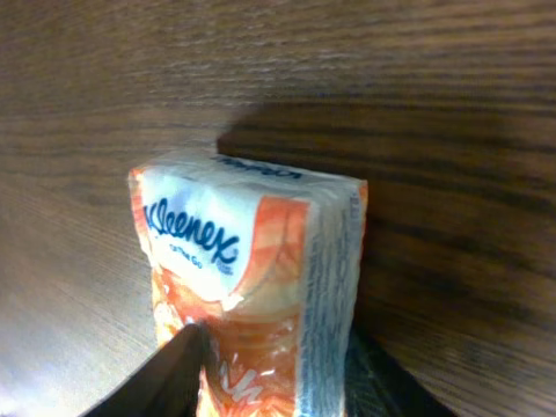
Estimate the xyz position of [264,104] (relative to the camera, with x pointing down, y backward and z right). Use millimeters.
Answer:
(-26, -95, -3)

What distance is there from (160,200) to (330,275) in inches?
1.57

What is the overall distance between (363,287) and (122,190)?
9.9 cm

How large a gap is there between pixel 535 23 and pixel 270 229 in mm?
54

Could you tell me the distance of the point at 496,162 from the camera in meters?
0.068

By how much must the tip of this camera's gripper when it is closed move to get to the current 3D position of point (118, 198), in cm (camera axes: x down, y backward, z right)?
(-3.8, -5.2, -6.1)

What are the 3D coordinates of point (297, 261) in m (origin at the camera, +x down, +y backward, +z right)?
(0.009, -0.067, 0.003)

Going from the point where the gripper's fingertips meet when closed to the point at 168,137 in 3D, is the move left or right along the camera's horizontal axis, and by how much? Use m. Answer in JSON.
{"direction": "left", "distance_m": 0.033}

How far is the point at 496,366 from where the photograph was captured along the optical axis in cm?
7.8

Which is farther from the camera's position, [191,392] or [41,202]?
[41,202]

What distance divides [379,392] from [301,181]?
0.042m

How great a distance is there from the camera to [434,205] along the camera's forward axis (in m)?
0.076

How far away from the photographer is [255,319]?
7.2 cm

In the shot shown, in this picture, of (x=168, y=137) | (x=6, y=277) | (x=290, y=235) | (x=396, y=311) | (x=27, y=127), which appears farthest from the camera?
(x=6, y=277)

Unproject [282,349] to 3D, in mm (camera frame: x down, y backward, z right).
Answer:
(27, -73, 1)

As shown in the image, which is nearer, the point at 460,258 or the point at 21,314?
the point at 460,258

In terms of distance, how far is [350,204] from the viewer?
73 millimetres

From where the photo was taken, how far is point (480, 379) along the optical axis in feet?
0.265

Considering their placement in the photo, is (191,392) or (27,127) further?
(27,127)

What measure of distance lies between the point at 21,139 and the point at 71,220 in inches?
2.06

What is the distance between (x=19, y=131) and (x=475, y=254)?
0.209 metres

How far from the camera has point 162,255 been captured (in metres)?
0.085

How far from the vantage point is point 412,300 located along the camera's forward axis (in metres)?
0.085

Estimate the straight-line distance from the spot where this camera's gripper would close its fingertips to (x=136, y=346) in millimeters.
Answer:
104

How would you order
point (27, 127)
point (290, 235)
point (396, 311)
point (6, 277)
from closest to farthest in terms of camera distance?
point (290, 235) → point (396, 311) → point (27, 127) → point (6, 277)

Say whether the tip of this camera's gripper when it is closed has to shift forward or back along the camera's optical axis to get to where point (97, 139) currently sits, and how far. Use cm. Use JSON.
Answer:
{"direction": "forward", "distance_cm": 5.0}

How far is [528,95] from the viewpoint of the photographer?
0.207ft
